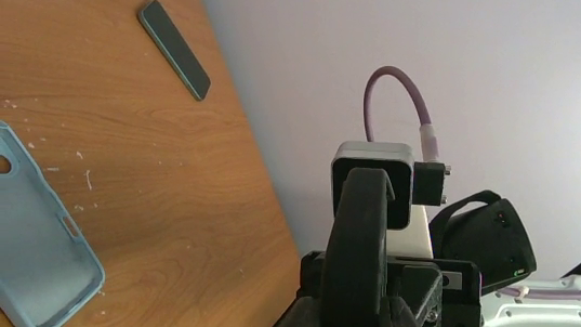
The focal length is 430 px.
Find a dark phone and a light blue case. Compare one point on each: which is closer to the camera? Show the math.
Dark phone: at (155, 20), depth ≈ 58.7 cm
Light blue case: at (51, 272), depth ≈ 30.8 cm
Depths: 30.8 < 58.7
Closer to the camera: light blue case
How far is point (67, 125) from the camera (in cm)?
37.9
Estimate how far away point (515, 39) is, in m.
0.74
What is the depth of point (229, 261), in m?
0.56
